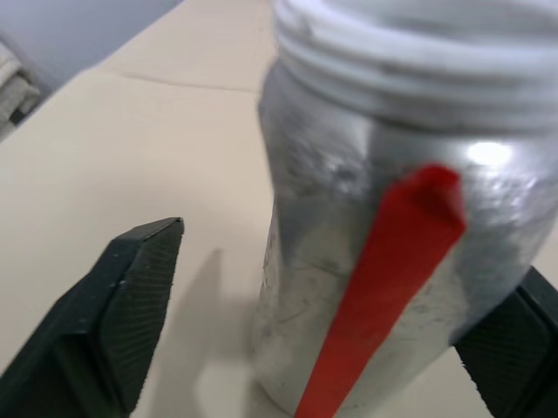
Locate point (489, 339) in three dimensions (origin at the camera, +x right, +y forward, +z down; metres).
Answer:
(0.043, 0.069, 0.026)

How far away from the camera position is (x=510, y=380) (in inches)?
2.54

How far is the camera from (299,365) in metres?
0.073

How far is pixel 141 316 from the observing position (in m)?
0.071

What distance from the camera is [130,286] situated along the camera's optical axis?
6.5cm

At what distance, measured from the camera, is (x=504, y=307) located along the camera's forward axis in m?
0.066

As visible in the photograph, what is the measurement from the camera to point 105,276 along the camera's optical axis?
0.064 m

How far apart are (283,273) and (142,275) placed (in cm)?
3.0

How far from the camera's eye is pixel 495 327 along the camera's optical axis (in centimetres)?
6.7

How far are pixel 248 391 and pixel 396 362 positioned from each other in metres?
0.059

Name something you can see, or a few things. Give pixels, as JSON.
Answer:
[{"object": "jar", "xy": [375, 219]}]

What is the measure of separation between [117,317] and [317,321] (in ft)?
0.119

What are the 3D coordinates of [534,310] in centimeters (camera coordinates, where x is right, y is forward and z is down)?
(4.6, 6.1, 1.8)

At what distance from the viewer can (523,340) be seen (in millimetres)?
62

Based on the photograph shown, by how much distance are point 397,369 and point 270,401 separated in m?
0.052
